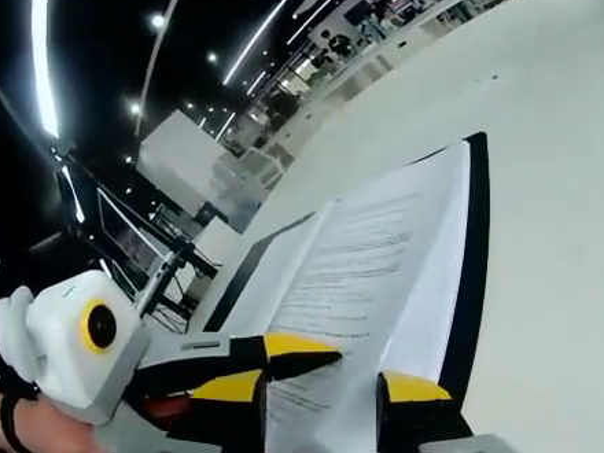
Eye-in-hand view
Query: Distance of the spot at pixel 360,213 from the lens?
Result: 29.7 centimetres
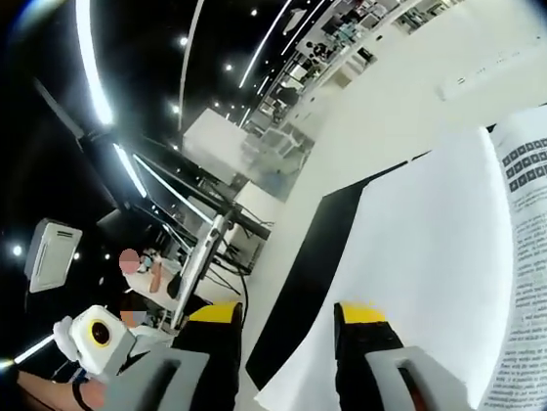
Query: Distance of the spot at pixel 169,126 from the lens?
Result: 369.4 centimetres
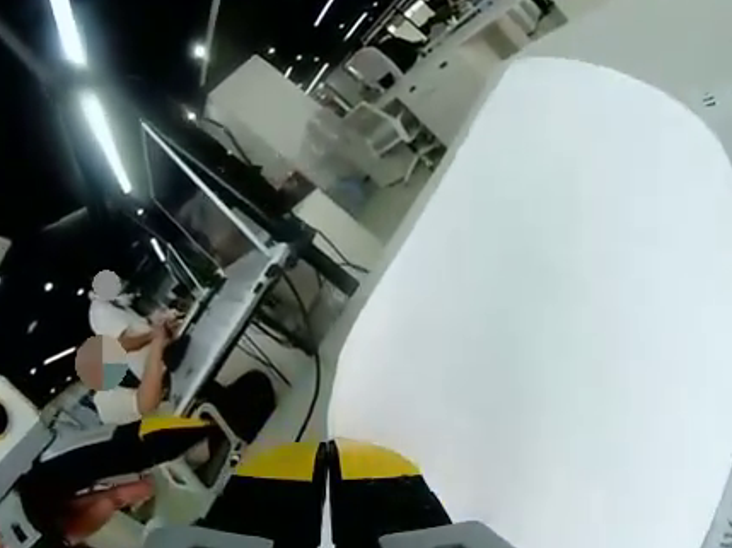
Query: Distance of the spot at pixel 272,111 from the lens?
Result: 409.4 centimetres
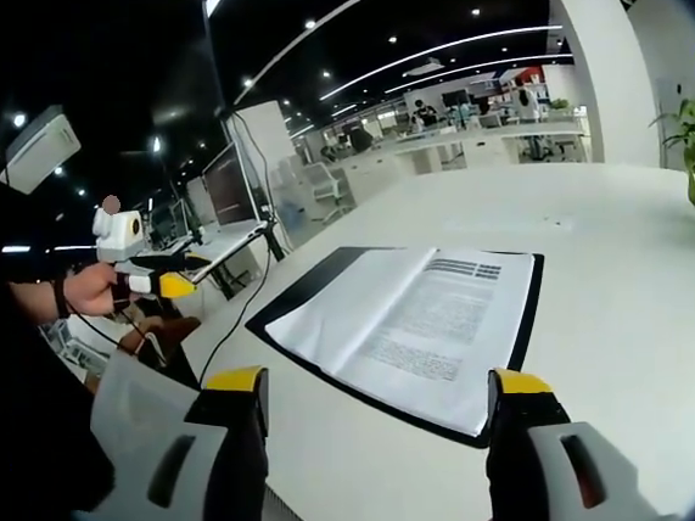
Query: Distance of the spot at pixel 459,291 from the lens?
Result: 33.8 centimetres
